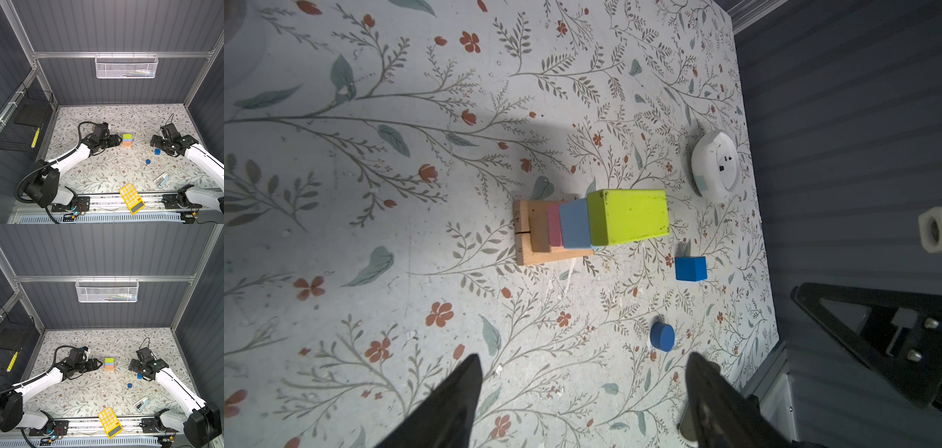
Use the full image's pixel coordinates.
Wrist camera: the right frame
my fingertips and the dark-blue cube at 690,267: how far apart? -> about 283 millimetres
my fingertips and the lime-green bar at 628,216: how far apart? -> about 83 millimetres
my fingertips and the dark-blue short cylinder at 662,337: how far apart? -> about 239 millimetres
